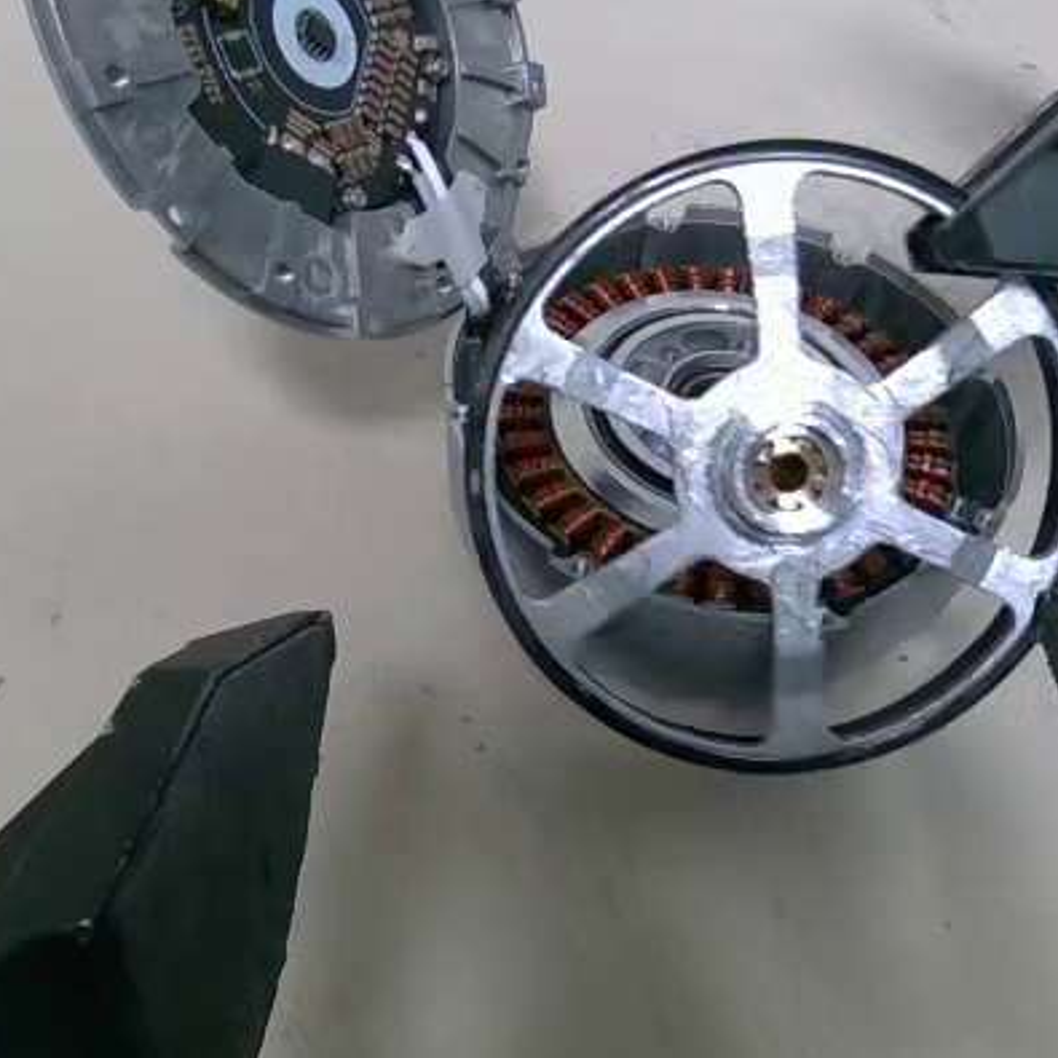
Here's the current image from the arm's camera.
Query: For my lab report, what is the width of the round silvery metal assembly located at 740,456?
Result: 3.1 in
